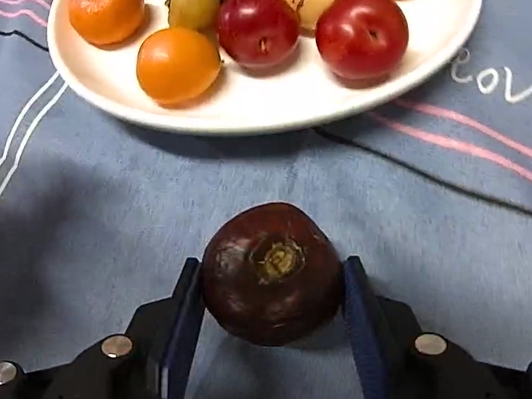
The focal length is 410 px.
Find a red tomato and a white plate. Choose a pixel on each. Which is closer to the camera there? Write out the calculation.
Red tomato: pixel (363, 34), depth ~ 15.8 cm
White plate: pixel (301, 96), depth ~ 18.3 cm
Depths: 15.8 < 18.3
Closer: red tomato
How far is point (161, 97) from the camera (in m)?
0.17
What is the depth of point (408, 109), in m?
0.18
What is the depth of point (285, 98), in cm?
18.4
